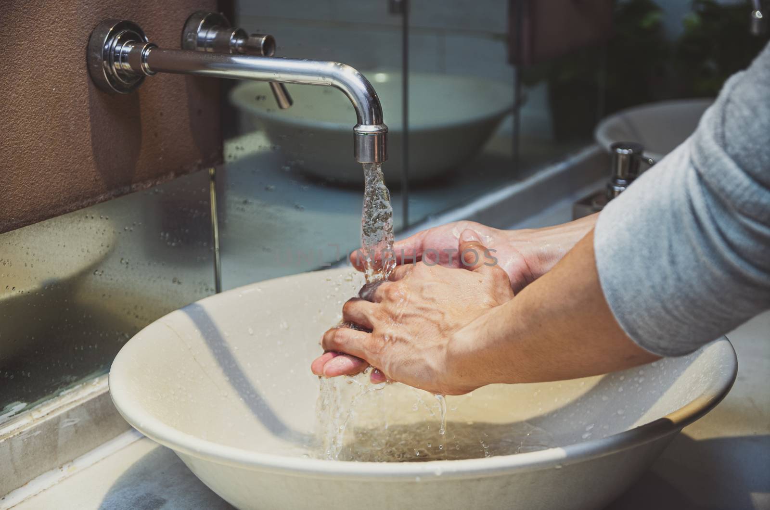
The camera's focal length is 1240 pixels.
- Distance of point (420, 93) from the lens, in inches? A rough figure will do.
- Around 50 inches.
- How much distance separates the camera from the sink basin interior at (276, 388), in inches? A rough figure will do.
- Around 35 inches.
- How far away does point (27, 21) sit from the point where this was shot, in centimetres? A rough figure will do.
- Around 79 centimetres.
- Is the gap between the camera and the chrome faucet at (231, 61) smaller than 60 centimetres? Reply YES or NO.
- NO.
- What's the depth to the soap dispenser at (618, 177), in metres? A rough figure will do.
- Around 1.04 metres.
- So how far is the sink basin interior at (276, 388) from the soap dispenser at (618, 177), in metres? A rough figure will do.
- Around 0.35 metres.
